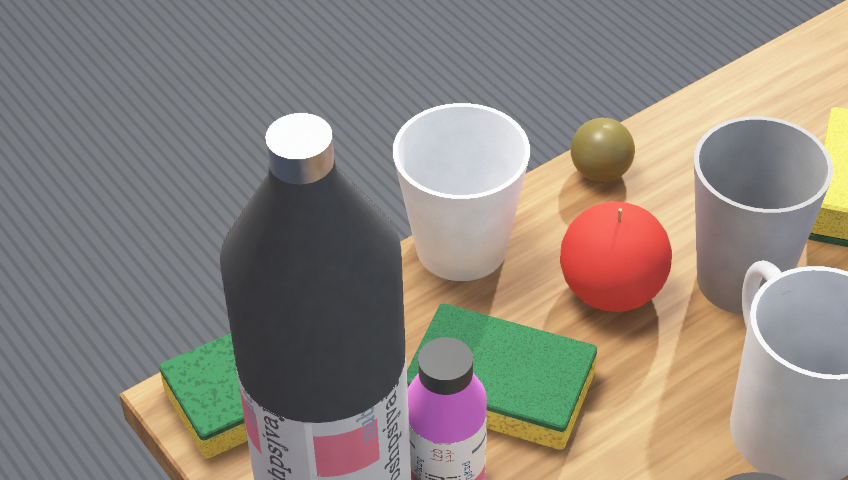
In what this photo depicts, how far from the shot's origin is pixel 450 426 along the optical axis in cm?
93.1

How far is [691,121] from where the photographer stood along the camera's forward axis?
1.215 metres

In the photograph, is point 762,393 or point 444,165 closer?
point 762,393

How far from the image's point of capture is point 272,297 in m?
0.788

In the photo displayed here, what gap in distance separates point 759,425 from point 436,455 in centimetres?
19.1

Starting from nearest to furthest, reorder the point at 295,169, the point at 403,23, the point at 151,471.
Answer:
the point at 295,169
the point at 151,471
the point at 403,23

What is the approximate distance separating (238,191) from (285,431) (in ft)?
4.466

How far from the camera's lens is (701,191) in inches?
40.53

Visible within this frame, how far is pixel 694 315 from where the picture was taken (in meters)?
1.091

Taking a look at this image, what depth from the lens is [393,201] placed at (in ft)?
7.152

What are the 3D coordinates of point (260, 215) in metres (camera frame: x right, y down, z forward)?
(-0.076, -0.011, 0.782)

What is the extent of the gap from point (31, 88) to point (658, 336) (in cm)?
146.5

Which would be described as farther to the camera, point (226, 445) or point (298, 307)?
point (226, 445)

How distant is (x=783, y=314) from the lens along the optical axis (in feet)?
3.297

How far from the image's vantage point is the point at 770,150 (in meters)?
1.071

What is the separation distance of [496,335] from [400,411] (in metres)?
0.179

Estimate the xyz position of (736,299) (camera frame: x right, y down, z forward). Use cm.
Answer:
(20.0, 3.8, 107.9)
